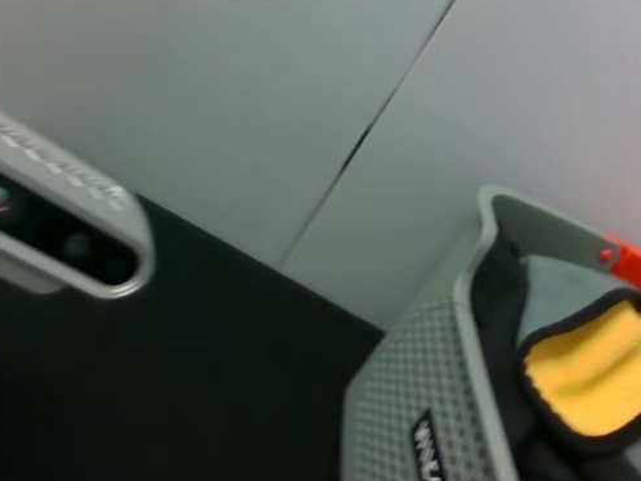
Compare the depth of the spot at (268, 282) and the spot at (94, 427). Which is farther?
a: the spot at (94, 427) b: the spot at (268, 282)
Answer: b
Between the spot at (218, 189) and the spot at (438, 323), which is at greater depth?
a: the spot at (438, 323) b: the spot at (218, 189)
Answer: b
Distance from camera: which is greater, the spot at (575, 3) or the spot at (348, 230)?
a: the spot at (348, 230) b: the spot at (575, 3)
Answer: a
